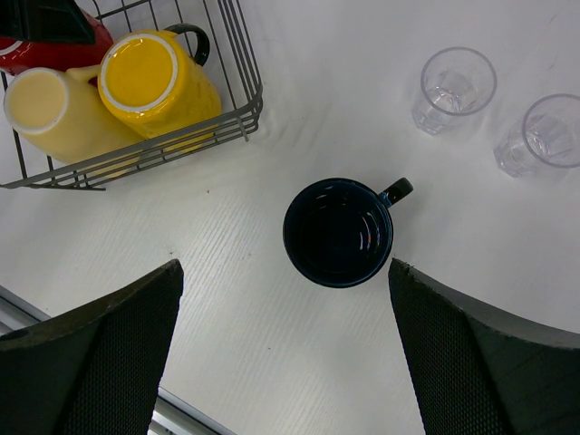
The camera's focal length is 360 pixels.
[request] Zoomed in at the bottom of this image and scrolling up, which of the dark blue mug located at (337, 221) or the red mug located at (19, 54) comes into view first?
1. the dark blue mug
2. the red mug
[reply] 1
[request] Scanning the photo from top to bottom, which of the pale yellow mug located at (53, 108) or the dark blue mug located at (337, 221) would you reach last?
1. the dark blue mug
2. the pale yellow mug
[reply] 1
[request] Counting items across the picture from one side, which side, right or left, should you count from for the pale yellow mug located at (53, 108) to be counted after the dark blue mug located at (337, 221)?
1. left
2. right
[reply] 2
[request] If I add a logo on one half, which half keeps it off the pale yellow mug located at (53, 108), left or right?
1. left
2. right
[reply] 2
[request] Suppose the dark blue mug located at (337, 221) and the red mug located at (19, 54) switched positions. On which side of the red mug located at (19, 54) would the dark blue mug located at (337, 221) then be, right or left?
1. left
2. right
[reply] 1
